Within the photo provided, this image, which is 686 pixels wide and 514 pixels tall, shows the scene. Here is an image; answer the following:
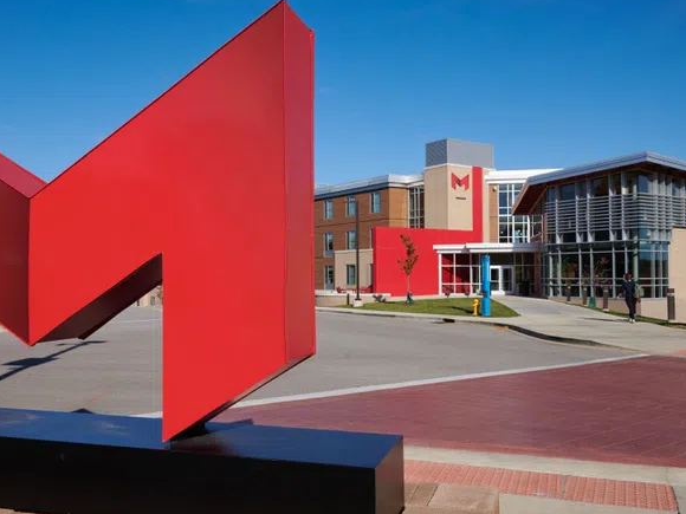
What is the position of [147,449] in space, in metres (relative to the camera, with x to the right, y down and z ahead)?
(-1.15, 1.13, 4.25)

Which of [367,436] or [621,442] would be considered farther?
[621,442]

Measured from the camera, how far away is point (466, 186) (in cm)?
5864

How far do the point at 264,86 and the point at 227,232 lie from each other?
33.4 inches

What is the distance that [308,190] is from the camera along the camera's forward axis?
438 centimetres

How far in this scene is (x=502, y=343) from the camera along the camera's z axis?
67.0 feet

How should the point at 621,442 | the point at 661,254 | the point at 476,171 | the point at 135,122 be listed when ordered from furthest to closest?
1. the point at 476,171
2. the point at 661,254
3. the point at 621,442
4. the point at 135,122

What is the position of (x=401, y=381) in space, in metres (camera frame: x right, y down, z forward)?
(1.00, 2.13, 12.69)

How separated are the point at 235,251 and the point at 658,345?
17.6 metres

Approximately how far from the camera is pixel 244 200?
13.8 ft

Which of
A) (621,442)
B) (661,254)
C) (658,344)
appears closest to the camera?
(621,442)

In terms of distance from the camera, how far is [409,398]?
421 inches

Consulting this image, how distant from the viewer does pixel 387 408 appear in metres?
9.90

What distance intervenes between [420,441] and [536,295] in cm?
4209

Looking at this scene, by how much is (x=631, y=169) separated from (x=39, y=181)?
120ft

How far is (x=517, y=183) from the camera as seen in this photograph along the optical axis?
59544mm

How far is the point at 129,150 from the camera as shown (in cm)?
447

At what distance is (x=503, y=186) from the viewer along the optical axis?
60.0 m

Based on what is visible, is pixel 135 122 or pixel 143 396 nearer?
pixel 135 122

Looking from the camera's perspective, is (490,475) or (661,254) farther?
(661,254)

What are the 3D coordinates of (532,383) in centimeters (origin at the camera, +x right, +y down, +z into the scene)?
(315, 211, 1242)

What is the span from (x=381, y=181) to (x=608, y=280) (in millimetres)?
26257

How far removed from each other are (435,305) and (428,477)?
32.5 meters
